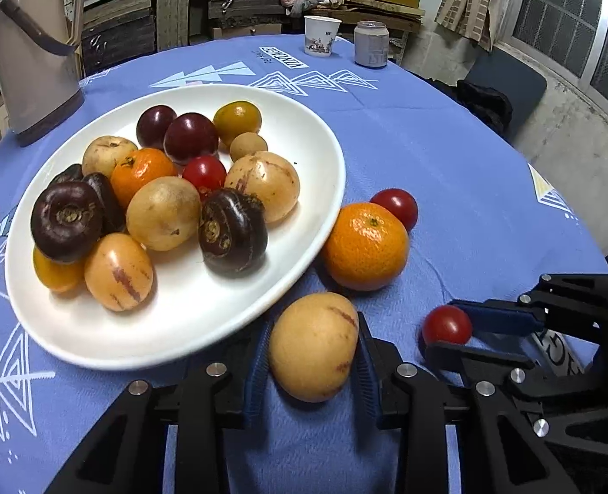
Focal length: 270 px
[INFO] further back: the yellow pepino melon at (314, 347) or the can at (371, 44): The can
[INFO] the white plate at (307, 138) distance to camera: 7.4 in
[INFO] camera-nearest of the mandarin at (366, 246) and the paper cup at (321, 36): The mandarin
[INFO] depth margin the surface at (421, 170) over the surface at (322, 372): 5.4 in
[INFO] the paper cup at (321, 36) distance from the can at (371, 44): 3.8 in
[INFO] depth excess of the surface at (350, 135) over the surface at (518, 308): 5.5 in
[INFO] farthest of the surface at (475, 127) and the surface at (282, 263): The surface at (475, 127)
